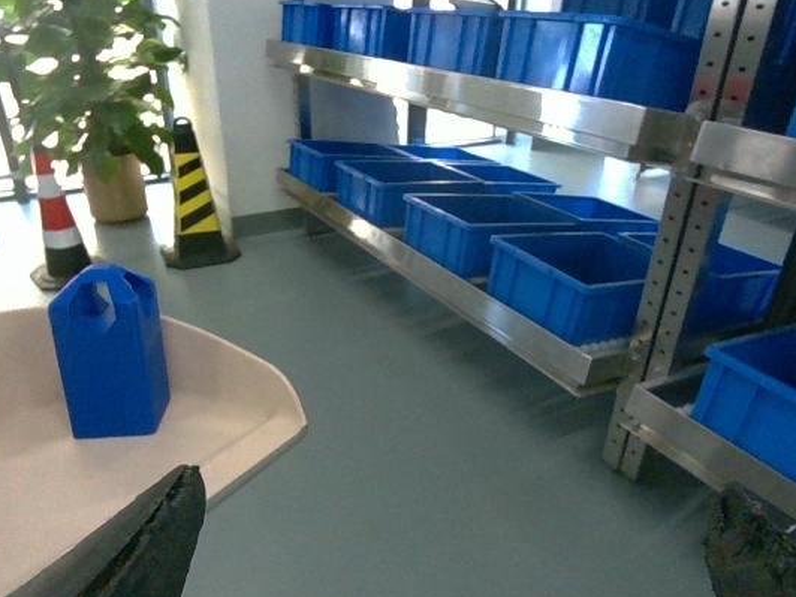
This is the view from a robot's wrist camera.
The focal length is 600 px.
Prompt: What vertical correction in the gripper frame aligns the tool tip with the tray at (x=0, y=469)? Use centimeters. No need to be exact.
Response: down: 15

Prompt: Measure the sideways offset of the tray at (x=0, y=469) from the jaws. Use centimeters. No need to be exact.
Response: left: 22

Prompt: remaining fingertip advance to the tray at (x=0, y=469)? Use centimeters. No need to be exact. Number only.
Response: 14

